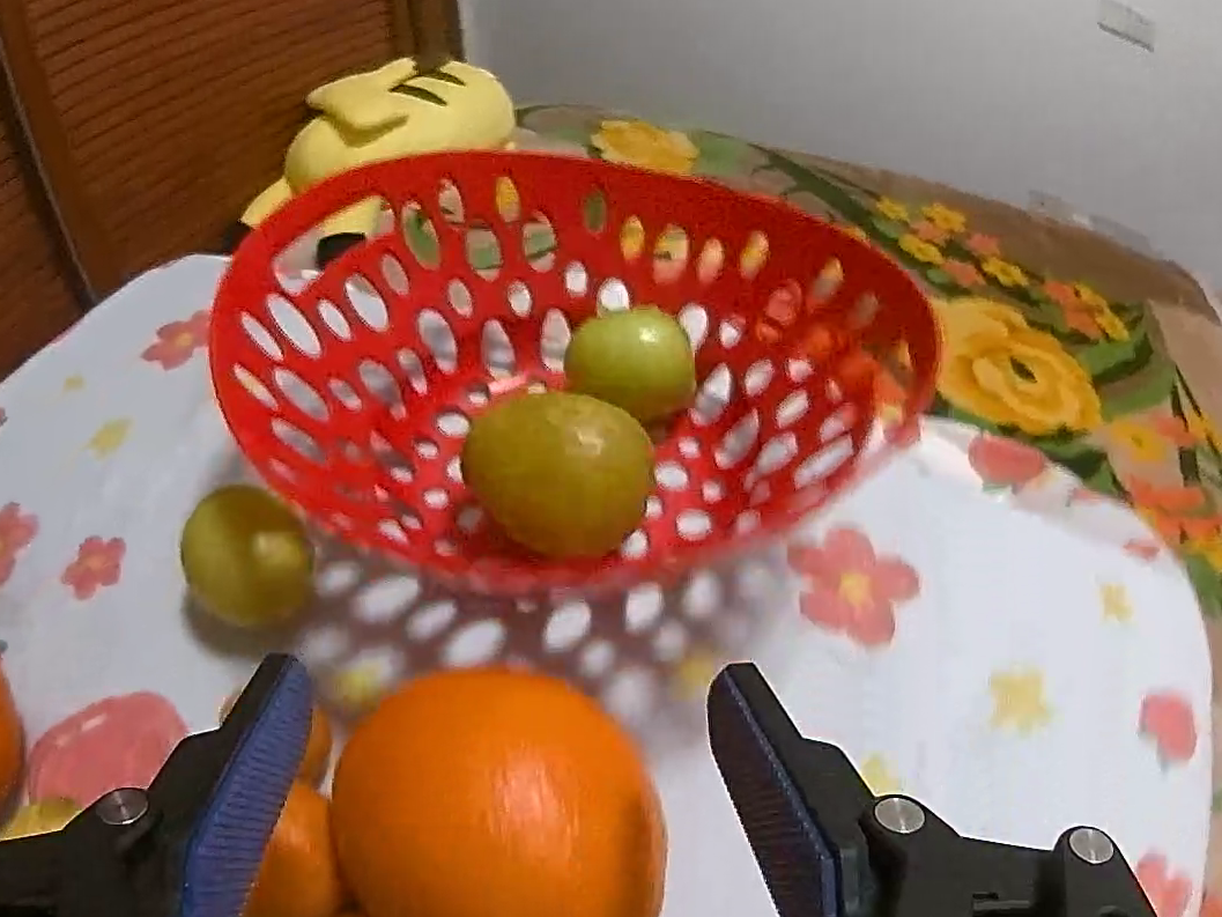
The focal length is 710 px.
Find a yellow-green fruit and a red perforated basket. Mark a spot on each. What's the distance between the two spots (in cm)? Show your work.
Yellow-green fruit: pixel (563, 468), depth ~ 22.1 cm
Red perforated basket: pixel (352, 375), depth ~ 28.5 cm
Offset across the image ~ 9.0 cm
Depth offset = 28.5 - 22.1 = 6.4 cm
Total distance = sqrt(offset across the image**2 + depth offset**2) = sqrt(9.0**2 + 6.4**2) = 11.0 cm
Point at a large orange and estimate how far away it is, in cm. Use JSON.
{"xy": [500, 823], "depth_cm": 13.2}
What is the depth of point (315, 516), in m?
0.18
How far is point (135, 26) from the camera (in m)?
0.67
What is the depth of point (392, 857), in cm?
13.8
